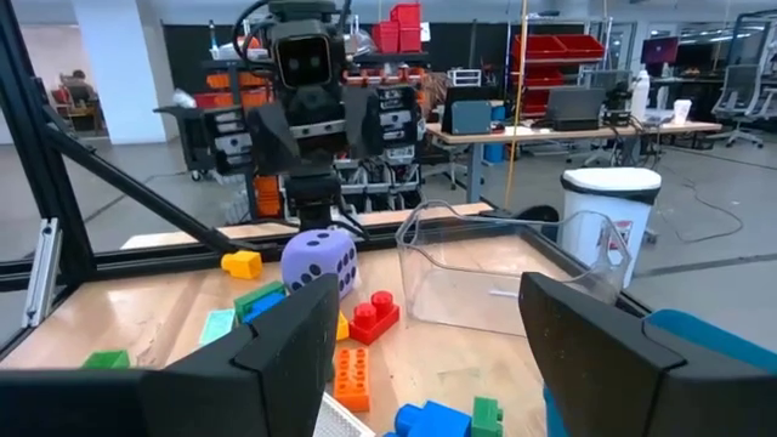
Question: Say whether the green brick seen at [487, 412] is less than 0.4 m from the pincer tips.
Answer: Yes.

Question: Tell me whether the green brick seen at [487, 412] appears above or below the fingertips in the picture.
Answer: Below.

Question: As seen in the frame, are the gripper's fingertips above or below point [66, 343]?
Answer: Above.

